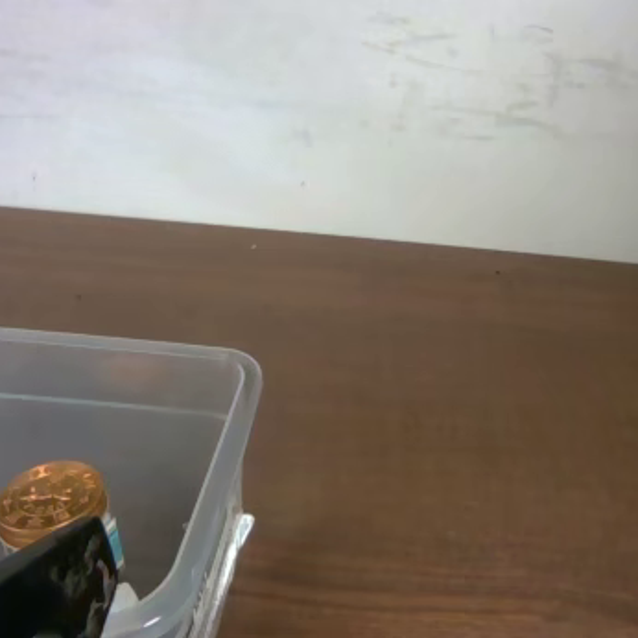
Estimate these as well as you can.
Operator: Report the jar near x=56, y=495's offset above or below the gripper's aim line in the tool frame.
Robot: down 8.8 centimetres
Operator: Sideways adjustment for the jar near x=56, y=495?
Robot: left 13.8 centimetres
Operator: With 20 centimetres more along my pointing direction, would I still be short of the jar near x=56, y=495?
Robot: no
